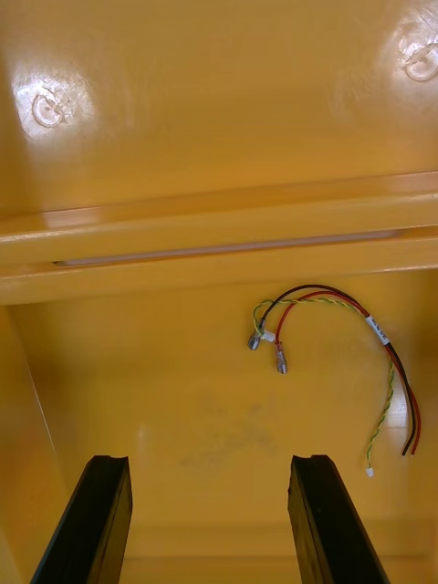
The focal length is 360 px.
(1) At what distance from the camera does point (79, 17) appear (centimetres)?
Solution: It's about 19.0 centimetres away.
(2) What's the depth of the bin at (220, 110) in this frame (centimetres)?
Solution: The depth is 20.0 centimetres.
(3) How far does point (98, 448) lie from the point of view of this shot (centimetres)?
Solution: It's about 28.2 centimetres away.
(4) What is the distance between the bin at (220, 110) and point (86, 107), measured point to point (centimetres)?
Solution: 7.7 centimetres or so.
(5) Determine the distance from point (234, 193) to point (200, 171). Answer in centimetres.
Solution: 2.5 centimetres
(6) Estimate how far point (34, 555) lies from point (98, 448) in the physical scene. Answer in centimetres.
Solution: roughly 8.0 centimetres
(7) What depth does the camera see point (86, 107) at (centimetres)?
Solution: Close to 20.4 centimetres.
